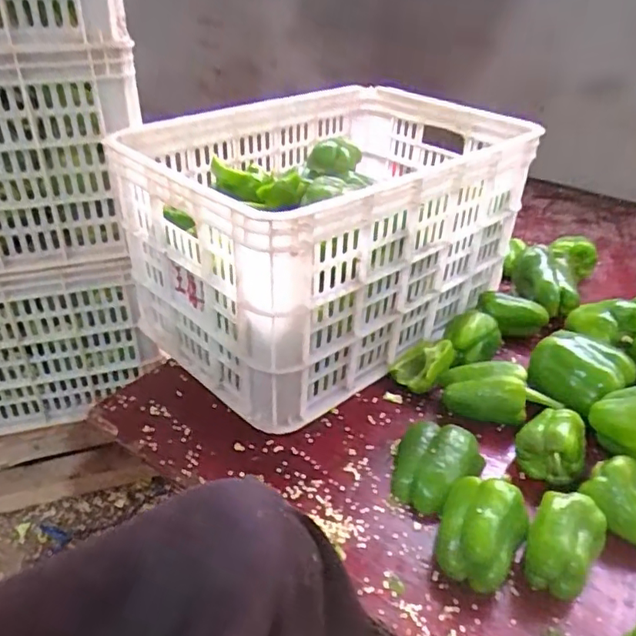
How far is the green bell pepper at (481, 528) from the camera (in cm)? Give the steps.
Edges: (481, 477), (481, 593)
Actual size ≈ 11.1 cm
Size in the image = 593 - 477 = 116 px
Focal length ≈ 580 px
Distance from the camera = focal length * actual size / size in the image = 580 * 11.1 / 116 = 55.5 cm
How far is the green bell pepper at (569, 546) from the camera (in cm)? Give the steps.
Edges: (580, 493), (540, 590)
Actual size ≈ 9.9 cm
Size in the image = sqrt((580 - 540)^2 + (590 - 493)^2) = 105 px
Distance from the camera = focal length * actual size / size in the image = 580 * 9.9 / 105 = 54.7 cm
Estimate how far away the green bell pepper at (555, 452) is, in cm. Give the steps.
Edges: (551, 408), (551, 485)
Actual size ≈ 8.7 cm
Size in the image = 485 - 408 = 77 px
Distance from the camera = focal length * actual size / size in the image = 580 * 8.7 / 77 = 65.5 cm
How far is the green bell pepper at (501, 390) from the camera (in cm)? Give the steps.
Edges: (441, 390), (563, 406)
Actual size ≈ 15.2 cm
Size in the image = sqrt((563 - 441)^2 + (406 - 390)^2) = 123 px
Distance from the camera = focal length * actual size / size in the image = 580 * 15.2 / 123 = 71.7 cm
